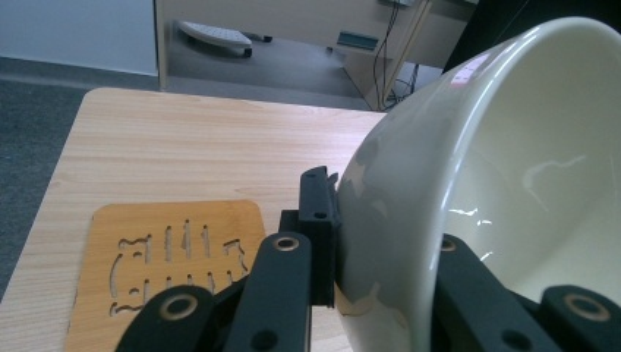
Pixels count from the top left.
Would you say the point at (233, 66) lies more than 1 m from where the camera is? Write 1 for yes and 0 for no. 1
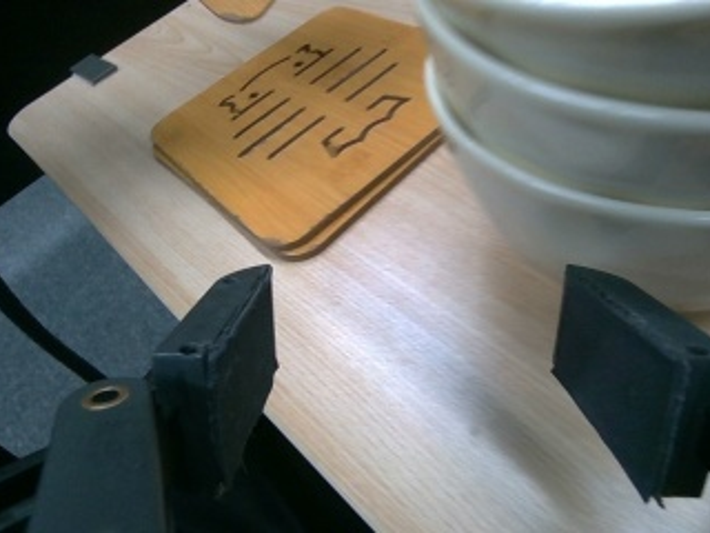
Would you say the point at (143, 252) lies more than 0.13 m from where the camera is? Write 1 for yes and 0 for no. 1
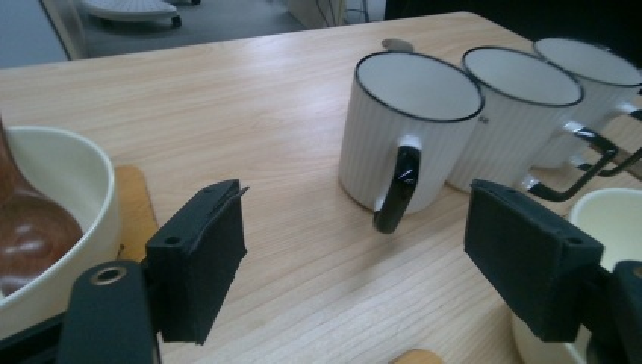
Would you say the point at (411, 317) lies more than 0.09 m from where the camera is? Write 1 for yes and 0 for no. 1
